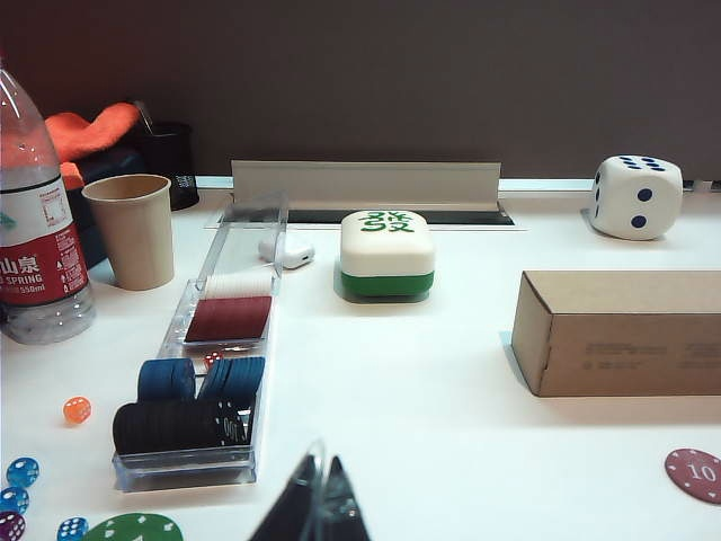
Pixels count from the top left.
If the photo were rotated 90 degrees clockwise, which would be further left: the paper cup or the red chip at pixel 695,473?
the red chip
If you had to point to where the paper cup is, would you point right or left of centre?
left
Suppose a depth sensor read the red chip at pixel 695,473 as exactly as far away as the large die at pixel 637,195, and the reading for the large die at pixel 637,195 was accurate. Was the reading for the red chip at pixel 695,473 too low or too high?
too high
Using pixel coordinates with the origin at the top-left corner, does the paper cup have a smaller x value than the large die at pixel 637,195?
yes
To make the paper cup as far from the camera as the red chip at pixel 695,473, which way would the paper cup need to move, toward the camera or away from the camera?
toward the camera
